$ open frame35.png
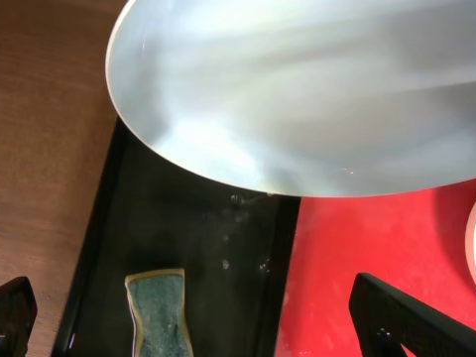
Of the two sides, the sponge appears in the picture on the left.
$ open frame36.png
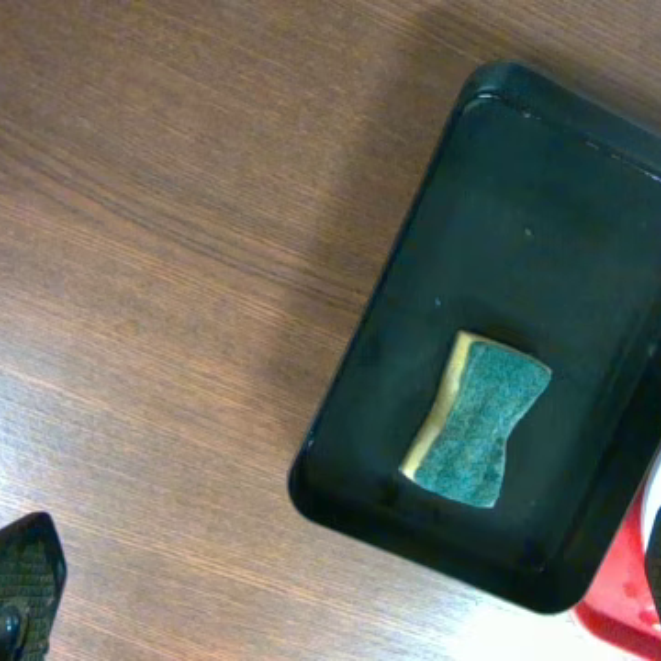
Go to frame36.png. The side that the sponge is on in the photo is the right.
